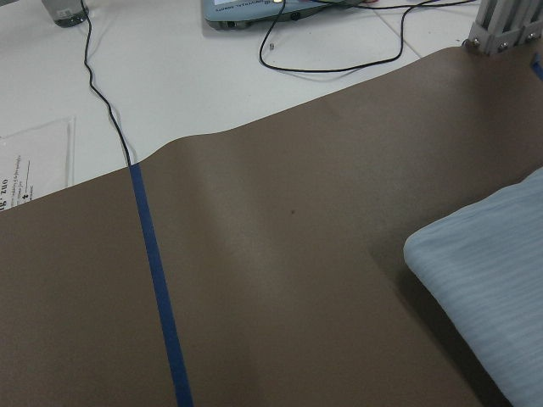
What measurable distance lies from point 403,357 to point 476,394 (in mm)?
46

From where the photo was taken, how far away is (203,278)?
1.006 feet

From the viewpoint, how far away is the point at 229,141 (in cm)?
38.4

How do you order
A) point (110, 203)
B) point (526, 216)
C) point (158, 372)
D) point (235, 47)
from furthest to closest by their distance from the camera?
1. point (235, 47)
2. point (110, 203)
3. point (526, 216)
4. point (158, 372)

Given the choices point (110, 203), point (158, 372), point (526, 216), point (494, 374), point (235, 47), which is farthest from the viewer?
point (235, 47)

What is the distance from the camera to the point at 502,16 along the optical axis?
0.36m

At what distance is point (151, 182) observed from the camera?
1.202 ft

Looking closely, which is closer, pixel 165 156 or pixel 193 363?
pixel 193 363

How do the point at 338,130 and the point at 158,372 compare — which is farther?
the point at 338,130

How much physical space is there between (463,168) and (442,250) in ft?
0.28

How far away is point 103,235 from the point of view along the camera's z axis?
34.1 cm

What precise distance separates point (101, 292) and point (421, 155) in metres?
0.29

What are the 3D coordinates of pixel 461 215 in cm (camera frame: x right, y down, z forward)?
(14.8, 0.8, 30.7)

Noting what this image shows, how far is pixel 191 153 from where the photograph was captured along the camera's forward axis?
379 millimetres

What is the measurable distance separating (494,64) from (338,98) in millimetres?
160

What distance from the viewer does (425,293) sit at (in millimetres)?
280

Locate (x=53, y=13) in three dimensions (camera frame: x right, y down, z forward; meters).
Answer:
(-0.403, -0.355, 0.725)

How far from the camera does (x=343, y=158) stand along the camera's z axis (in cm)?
35.5

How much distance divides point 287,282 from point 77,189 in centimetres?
22.3

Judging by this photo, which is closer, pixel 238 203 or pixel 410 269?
pixel 410 269

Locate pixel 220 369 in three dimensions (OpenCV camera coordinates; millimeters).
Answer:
(-35, 111, 268)

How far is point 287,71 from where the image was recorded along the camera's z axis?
1.947ft

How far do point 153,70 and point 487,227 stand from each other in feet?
1.78
